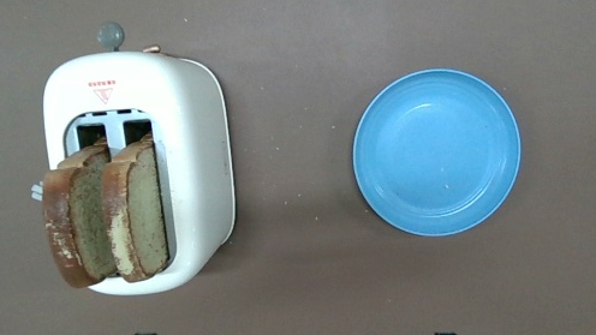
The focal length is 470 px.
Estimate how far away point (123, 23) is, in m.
0.55
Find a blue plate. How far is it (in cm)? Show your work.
Location: (436, 149)
Endpoints: (353, 153), (519, 153)
Span in pixels = 519 - 353 = 166 px
Real span ≈ 19.8 cm
Depth = focal length × real span / span in pixels = 470 × 19.8 / 166 = 56.1 cm
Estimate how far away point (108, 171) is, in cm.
35.4
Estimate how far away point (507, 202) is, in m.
0.58
